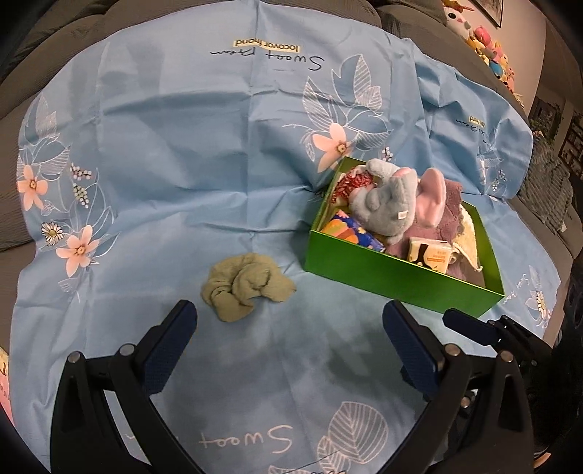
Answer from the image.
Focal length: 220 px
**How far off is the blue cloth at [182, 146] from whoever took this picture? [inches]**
11.2

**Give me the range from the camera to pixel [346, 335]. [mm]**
223

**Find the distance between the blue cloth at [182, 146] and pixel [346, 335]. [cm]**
33.5

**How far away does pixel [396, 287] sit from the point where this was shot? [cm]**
23.8

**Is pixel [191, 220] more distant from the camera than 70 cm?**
No

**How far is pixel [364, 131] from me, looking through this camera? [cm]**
33.0

